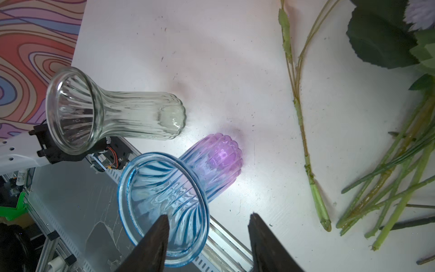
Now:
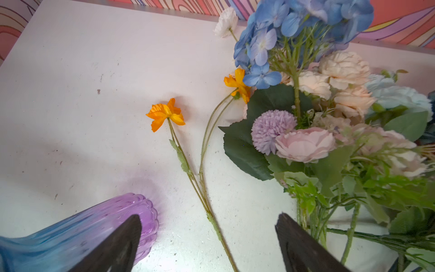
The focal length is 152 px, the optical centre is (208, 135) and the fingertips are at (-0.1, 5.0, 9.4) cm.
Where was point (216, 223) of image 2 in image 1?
[300, 110]
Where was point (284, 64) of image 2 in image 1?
out of view
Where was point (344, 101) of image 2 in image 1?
out of view
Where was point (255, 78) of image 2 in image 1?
out of view
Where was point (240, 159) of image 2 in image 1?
[366, 42]
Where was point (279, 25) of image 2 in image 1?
out of view
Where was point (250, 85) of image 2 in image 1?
out of view
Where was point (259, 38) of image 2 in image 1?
out of view
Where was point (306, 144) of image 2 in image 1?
out of view
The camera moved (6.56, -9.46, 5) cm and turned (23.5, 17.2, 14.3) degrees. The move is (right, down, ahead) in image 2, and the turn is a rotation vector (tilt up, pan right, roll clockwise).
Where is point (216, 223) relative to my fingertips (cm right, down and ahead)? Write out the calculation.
Match in image 1: (300, 110)
Lens distortion: small, but non-square pixels can throw off triangulation
Depth by eye ≈ 27.2 cm
Right of the camera ≈ 1.4 cm
Down from the camera ≈ 14.7 cm
Offset = (right, down, depth) − fingertips = (1.4, 14.7, 27.2) − (-0.1, 5.0, 9.4) = (1.5, 9.7, 17.8) cm
Between the fingers? no
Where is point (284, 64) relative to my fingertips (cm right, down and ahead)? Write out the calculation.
Match in image 1: out of view, so can't triangulate
Depth by eye ≈ 23.4 cm
Right of the camera ≈ 11.8 cm
Down from the camera ≈ -10.3 cm
Offset = (right, down, depth) − fingertips = (11.8, -10.3, 23.4) − (-0.1, 5.0, 9.4) = (11.9, -15.3, 14.0) cm
Between the fingers? no
